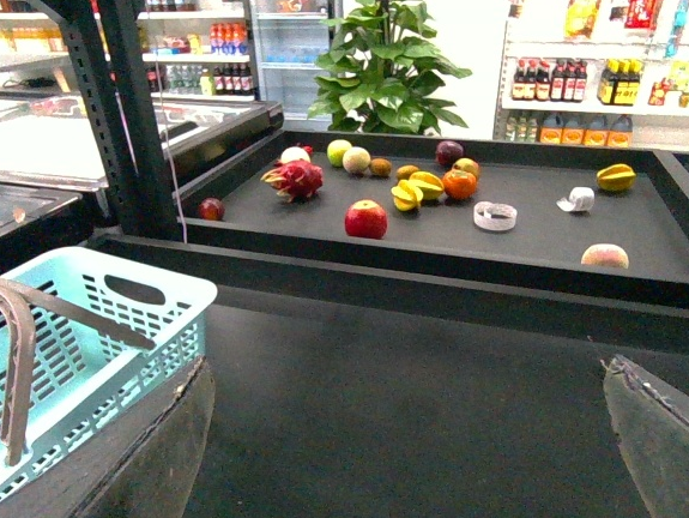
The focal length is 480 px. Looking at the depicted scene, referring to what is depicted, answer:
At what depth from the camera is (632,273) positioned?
2.579 feet

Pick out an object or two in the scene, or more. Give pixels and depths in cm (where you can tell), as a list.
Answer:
- peachy fruit (605, 256): 86.8 cm
- white tape roll (495, 216): 109.9 cm
- red apple (367, 218): 102.0 cm
- potted plant (391, 62)
- orange fruit (461, 185): 119.3 cm
- mango (615, 176): 120.3 cm

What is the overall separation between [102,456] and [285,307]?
77.2 centimetres

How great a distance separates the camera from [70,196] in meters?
0.962

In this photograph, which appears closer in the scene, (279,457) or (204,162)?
(279,457)

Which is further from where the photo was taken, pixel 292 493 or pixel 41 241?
pixel 41 241

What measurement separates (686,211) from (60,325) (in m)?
1.236

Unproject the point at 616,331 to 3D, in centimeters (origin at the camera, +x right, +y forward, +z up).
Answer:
(41.4, 70.9, -11.0)

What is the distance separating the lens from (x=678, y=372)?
661 mm

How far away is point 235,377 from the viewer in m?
0.698

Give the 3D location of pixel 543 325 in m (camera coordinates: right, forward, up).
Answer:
(0.314, 0.742, -0.105)

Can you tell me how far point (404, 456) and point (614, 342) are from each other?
0.388m

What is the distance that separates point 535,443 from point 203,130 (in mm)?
1148

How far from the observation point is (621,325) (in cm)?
70.2

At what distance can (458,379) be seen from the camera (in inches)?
26.44

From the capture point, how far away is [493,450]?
1.875 feet

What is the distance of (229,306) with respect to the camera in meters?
0.851
